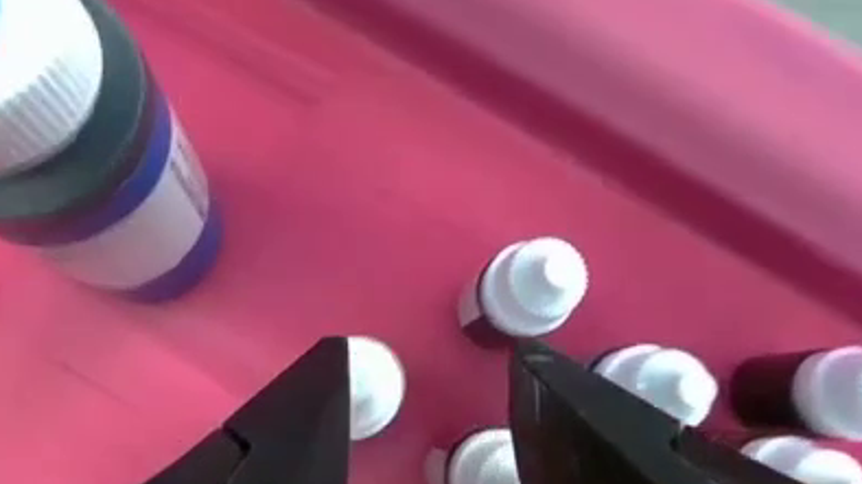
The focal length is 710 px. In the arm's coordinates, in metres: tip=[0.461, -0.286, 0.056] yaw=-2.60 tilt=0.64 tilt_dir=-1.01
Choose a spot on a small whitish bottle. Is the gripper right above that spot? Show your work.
Small whitish bottle: at (373, 386)
Spot straight below the gripper: (418, 390)
Error right in the image ≈ -0.010 m
Error up in the image ≈ -0.002 m
Image right, in the arm's axes = (cos(yaw), sin(yaw)) = (cos(-2.60), sin(-2.60)) = (-0.857, -0.516)
Image up, in the arm's axes = (-sin(yaw), cos(yaw)) = (0.516, -0.857)
Move = error right · image right + error up · image up = -0.010 · (-0.857, -0.516) + (-0.002) · (0.516, -0.857) = (0.008, 0.007) m
Goal = tip + move = (0.461, -0.286) + (0.008, 0.007) = (0.469, -0.279) m
Distance to move = √(0.008² + 0.007²) = 0.011 m
Lined up (within 0.02 m)? 0.011 < 0.02, so yes
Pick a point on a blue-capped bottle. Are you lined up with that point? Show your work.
Blue-capped bottle: at (7, 84)
Spot straight below the gripper: (418, 390)
Error right in the image ≈ -0.047 m
Error up in the image ≈ 0.024 m
Image right, in the arm's axes = (cos(yaw), sin(yaw)) = (cos(-2.60), sin(-2.60)) = (-0.857, -0.516)
Image up, in the arm's axes = (-sin(yaw), cos(yaw)) = (0.516, -0.857)
Move = error right · image right + error up · image up = -0.047 · (-0.857, -0.516) + 0.024 · (0.516, -0.857) = (0.053, 0.004) m
Goal = tip + move = (0.461, -0.286) + (0.053, 0.004) = (0.514, -0.282) m
Distance to move = √(0.053² + 0.004²) = 0.053 m
Lined up (within 0.02 m)? 0.053 ≥ 0.02, so no
